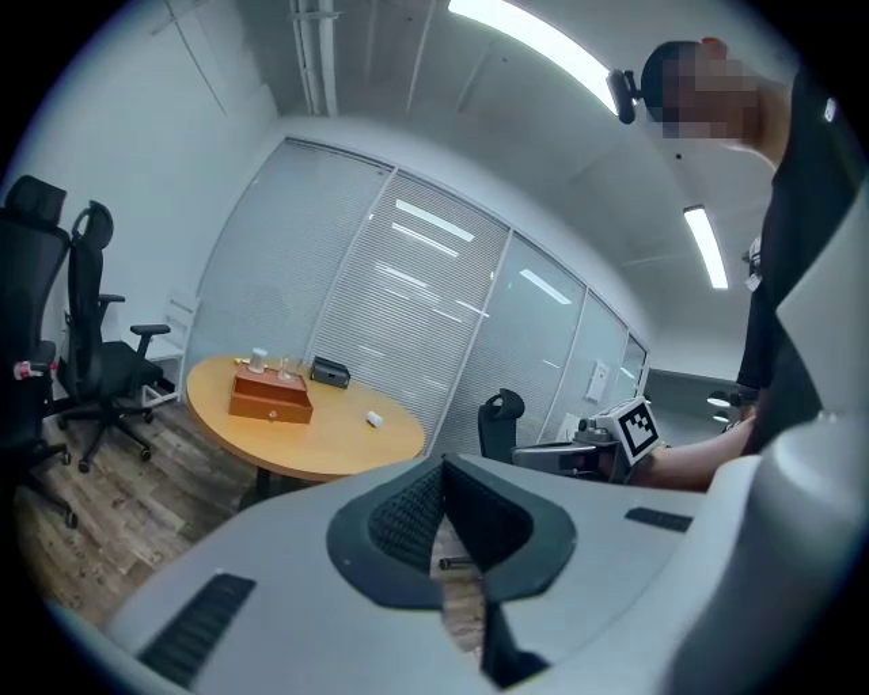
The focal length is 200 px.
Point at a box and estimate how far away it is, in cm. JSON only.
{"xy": [330, 372], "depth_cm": 101.9}
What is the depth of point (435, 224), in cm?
146.3
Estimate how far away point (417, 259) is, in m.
1.447
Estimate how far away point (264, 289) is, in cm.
118.0
